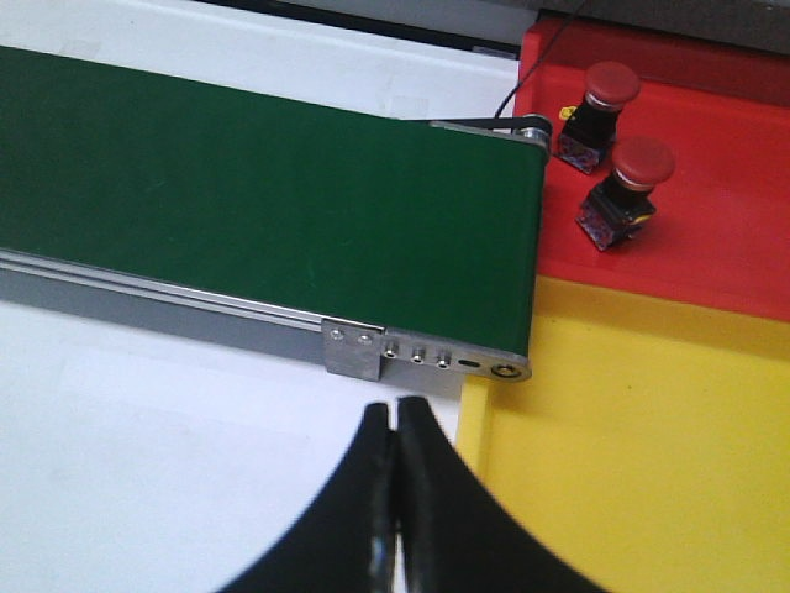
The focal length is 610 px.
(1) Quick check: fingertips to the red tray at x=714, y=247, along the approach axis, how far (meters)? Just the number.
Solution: 0.326
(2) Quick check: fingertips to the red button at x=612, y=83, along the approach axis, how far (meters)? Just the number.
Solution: 0.336
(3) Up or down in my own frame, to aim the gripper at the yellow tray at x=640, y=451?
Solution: down
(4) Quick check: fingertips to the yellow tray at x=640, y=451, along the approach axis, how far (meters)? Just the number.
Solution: 0.207
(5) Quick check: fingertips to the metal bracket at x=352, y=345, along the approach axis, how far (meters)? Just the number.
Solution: 0.204
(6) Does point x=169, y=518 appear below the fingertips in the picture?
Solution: Yes
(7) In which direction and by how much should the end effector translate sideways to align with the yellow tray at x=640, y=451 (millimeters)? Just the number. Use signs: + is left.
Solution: -143
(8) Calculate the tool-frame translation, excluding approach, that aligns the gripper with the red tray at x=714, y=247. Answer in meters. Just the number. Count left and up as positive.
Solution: -0.227, -0.061
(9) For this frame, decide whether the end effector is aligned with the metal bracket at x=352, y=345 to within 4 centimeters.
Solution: No
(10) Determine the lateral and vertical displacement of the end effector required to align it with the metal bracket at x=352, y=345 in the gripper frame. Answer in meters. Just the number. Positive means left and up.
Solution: 0.026, -0.080
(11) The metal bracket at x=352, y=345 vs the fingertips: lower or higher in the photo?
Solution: Higher
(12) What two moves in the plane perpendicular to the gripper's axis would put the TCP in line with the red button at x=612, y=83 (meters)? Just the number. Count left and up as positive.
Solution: -0.144, 0.052
